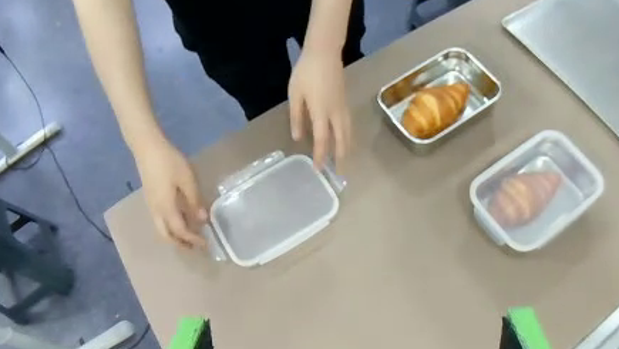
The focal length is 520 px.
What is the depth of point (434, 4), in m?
2.116
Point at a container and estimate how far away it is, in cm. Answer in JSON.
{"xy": [547, 153], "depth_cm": 78.5}
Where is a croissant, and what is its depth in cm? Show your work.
Location: (436, 107)
Edges: (424, 89), (449, 126)
Span in pixels = √((449 - 424)² + (126 - 89)²) = 45 px
Actual span ≈ 7.1 cm
Depth = focal length · actual span / span in pixels = 520 · 7.1 / 45 = 82.0 cm
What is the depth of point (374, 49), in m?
2.078
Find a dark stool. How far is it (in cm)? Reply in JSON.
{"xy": [3, 252], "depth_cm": 138.5}
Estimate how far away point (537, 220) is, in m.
0.761
